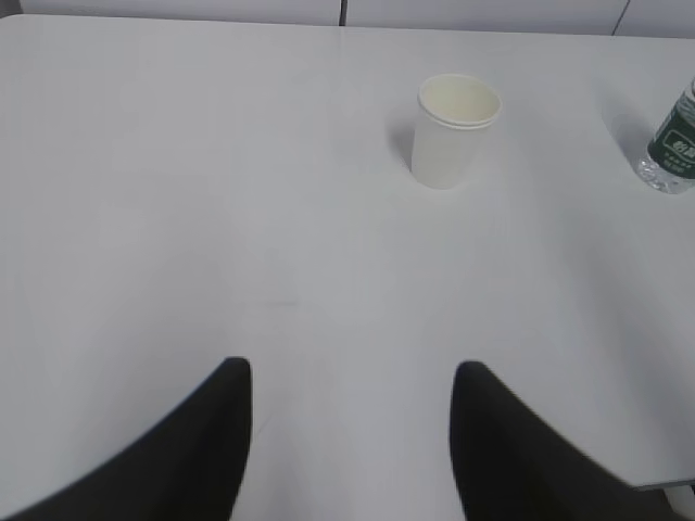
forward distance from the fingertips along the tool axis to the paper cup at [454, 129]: 34.1 centimeters
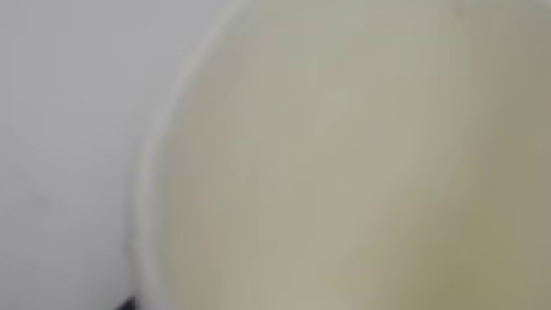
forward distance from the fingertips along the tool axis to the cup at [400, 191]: 2.6 centimeters
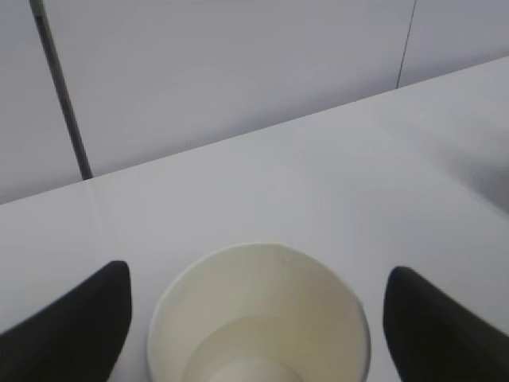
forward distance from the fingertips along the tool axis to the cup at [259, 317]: 3.8 centimeters
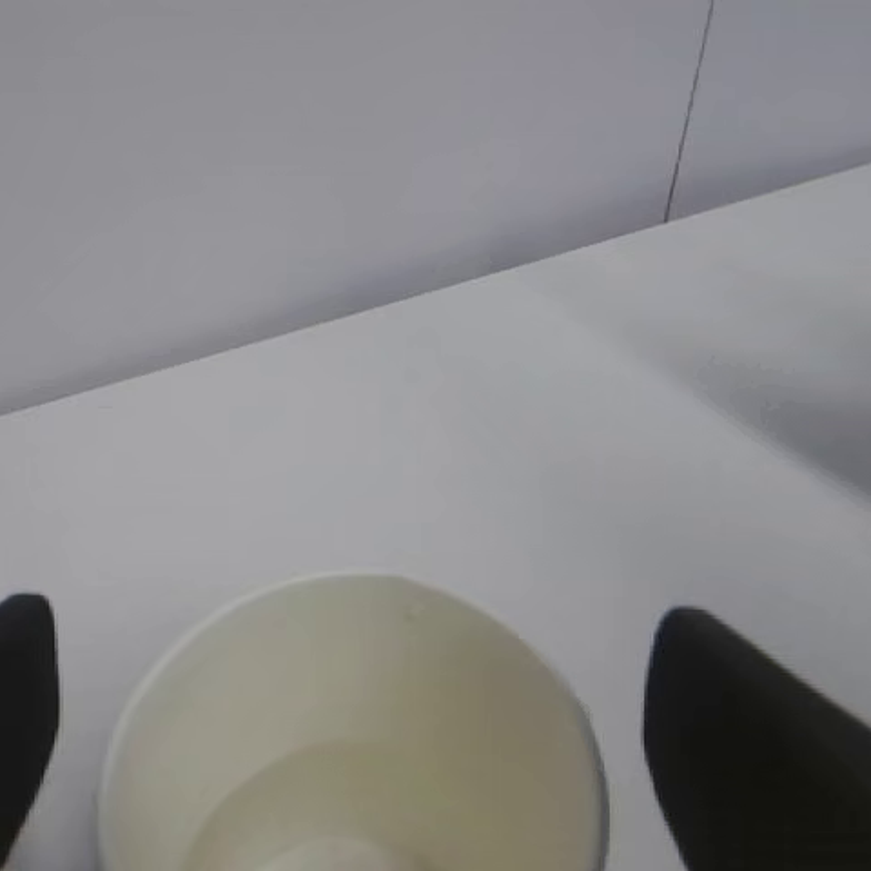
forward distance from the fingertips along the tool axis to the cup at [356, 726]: 3.5 centimeters
